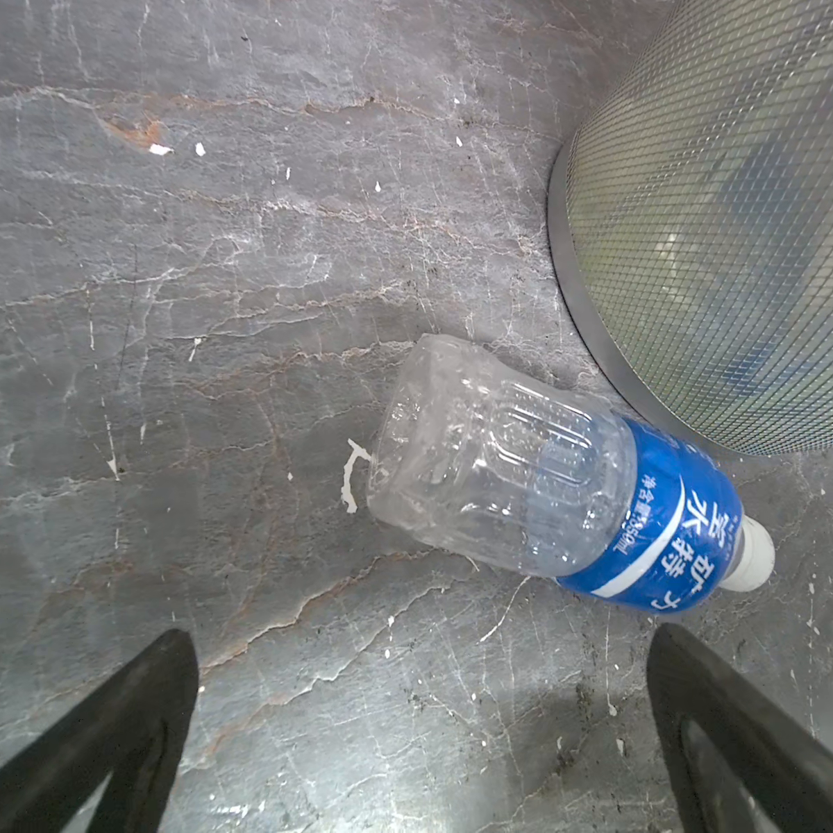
**Question:** I need to center on the bottle. Shift left or right?
**Answer:** right

**Question:** Which way should the end effector shift to line up with the white cap, left or right?
**Answer:** right

**Question:** Test item: indicate whether the blue label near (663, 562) is located left or right of the gripper.
**Answer:** right

